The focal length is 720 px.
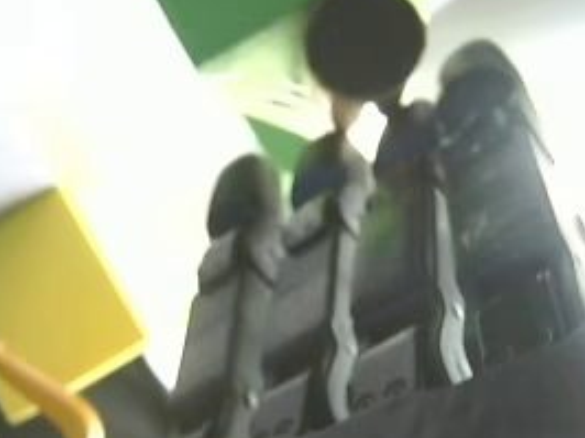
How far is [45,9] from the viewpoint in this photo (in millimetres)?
243

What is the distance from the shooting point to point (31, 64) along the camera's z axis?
0.27 m

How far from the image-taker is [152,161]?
51.3 centimetres

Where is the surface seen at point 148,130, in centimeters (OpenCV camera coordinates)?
(-8.6, -5.2, 43.9)

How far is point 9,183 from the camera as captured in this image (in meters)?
0.38

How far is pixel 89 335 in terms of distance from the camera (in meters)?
0.42

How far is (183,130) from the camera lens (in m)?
0.49

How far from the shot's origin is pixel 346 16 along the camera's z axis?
163 mm

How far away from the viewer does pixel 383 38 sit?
162 millimetres

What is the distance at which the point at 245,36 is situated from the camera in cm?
15.9

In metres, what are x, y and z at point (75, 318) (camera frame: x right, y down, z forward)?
(-0.128, 0.058, 0.418)
